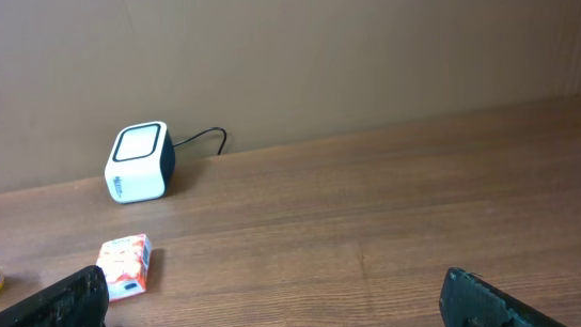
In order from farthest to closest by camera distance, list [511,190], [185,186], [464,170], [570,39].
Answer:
1. [570,39]
2. [185,186]
3. [464,170]
4. [511,190]

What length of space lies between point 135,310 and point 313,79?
0.439 meters

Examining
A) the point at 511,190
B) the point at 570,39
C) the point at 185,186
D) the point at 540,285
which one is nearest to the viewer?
the point at 540,285

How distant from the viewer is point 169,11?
1.779 ft

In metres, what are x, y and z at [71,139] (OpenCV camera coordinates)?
(-0.414, -0.045, 0.629)

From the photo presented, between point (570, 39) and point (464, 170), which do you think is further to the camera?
point (570, 39)

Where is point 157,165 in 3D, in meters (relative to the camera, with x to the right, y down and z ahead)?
(-0.201, 0.002, 0.513)

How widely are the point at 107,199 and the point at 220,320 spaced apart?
356mm

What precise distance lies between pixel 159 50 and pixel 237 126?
18.5 centimetres

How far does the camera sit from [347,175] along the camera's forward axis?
500 millimetres

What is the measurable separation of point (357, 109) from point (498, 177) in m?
0.263

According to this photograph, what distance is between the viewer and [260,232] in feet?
1.368

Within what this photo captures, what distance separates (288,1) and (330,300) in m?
0.446

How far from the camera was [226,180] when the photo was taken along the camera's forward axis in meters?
0.548

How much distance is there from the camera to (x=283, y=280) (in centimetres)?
34.3

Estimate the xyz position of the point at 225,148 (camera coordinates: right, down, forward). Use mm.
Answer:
(-123, -30, 653)

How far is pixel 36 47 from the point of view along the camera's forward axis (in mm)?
555

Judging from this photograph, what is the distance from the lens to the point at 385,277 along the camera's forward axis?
1.072 ft

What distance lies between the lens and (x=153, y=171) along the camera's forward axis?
51.2 cm

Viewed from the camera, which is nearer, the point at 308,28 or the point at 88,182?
the point at 308,28

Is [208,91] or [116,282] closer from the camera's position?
[116,282]

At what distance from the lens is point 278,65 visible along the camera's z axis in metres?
0.590

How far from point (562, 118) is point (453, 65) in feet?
0.584
